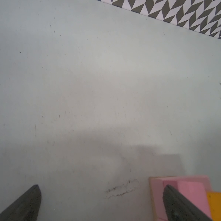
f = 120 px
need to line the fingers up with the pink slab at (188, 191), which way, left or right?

right

